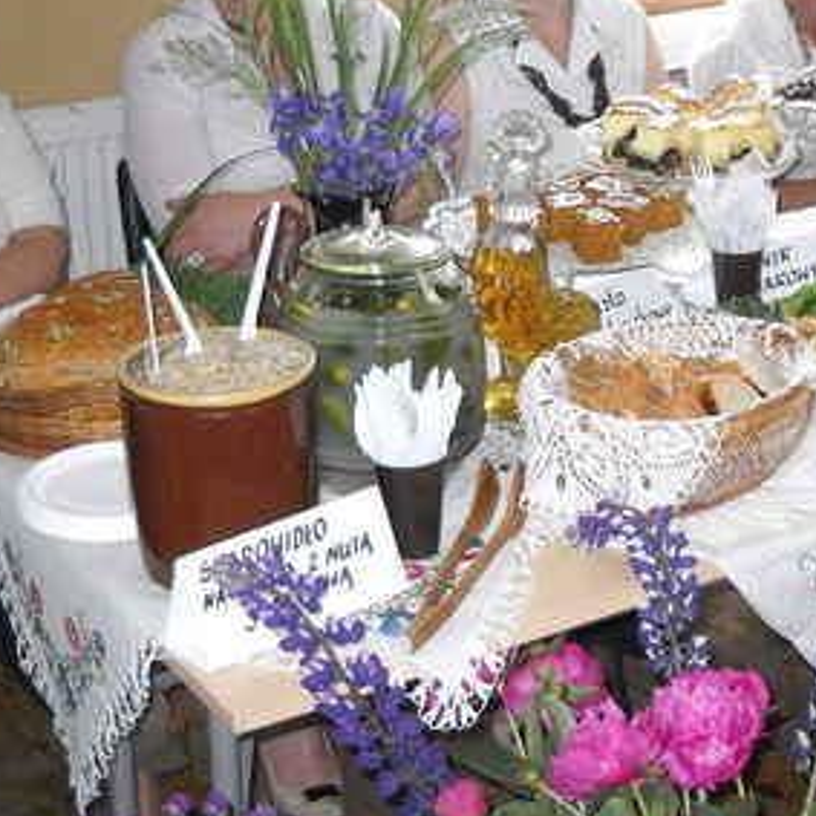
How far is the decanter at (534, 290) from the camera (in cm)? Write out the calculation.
Opposite edges: (528, 116), (497, 421)
Real span ≈ 34.8 cm
Span in the image = √((528 − 497)² + (421 − 116)²) = 307 px
Focal length ≈ 1920 px
Depth = focal length × real span ÷ span in the image = 1920 × 34.8 ÷ 307 = 217.6 cm
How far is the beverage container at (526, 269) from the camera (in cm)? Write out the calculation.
Opposite edges: (524, 116), (500, 421)
Real span ≈ 34.7 cm
Span in the image = √((524 − 500)² + (421 − 116)²) = 306 px
Depth = focal length × real span ÷ span in the image = 1920 × 34.7 ÷ 306 = 217.7 cm
